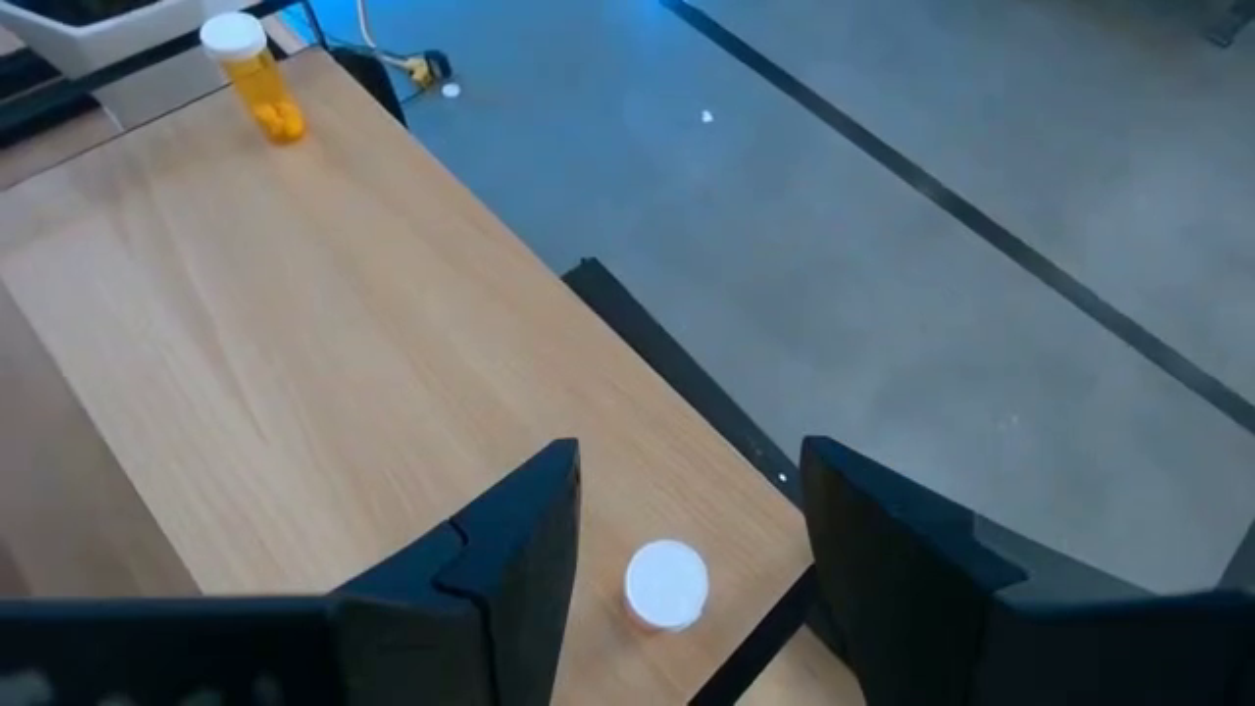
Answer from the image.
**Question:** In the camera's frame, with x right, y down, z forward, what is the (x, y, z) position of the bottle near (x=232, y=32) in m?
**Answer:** (-0.190, -0.149, 0.292)

